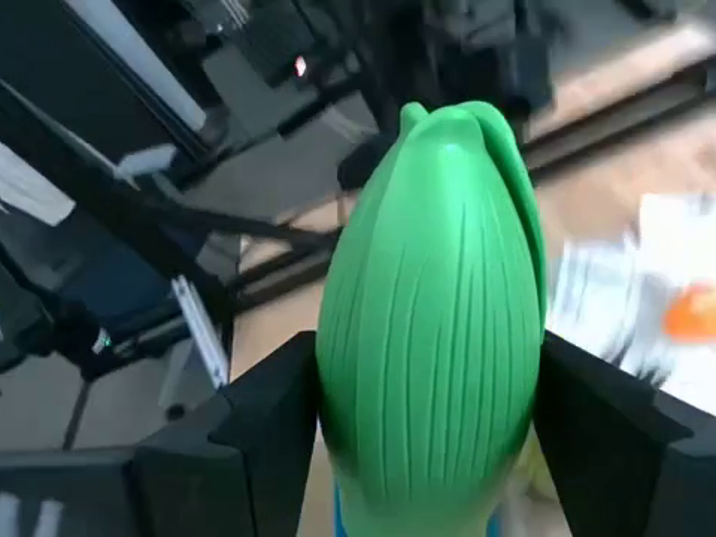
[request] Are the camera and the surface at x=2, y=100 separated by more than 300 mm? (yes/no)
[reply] Yes.
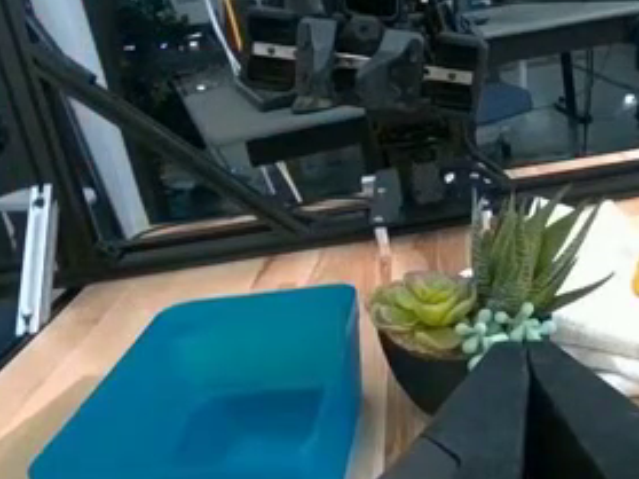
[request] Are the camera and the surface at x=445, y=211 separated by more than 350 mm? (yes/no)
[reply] Yes.
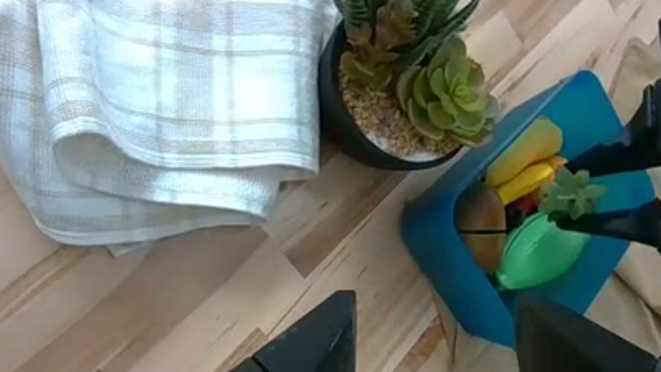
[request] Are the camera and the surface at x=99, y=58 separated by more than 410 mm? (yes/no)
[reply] No.
